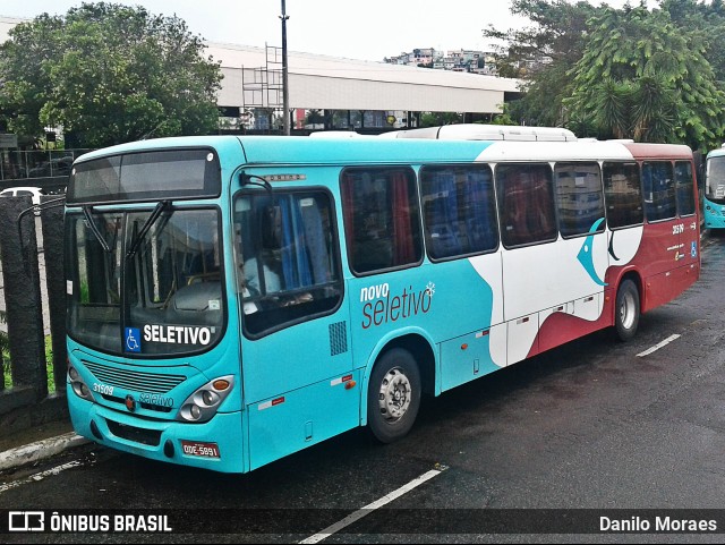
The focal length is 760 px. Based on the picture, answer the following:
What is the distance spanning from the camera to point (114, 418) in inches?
232

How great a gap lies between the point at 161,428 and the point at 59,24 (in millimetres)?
37741

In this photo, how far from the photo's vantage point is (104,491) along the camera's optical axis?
606 centimetres

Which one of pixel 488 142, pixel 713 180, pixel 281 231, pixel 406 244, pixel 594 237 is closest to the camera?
pixel 281 231

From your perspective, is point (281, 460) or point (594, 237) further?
point (594, 237)

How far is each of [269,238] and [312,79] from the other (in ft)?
136

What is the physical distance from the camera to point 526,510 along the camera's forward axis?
5590mm

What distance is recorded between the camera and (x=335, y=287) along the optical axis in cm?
629

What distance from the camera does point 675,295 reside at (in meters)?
12.4

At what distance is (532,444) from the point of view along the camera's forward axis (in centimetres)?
700

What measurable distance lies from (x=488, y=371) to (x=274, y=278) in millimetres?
3321

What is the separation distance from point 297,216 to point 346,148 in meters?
0.91

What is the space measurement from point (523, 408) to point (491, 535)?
9.98ft

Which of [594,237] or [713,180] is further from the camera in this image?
[713,180]

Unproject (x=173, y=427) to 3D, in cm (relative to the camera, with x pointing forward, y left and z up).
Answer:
(552, 137, -113)

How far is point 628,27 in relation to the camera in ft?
86.7

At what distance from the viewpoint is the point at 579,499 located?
5781 mm

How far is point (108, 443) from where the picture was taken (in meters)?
5.98

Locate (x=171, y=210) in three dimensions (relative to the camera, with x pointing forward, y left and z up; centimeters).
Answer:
(551, 138, 45)

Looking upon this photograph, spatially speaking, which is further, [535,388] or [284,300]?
[535,388]

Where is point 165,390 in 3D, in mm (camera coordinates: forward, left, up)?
(5547, 1434, -860)

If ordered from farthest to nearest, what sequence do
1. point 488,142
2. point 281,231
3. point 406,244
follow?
point 488,142 → point 406,244 → point 281,231

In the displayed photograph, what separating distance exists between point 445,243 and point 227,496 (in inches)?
126
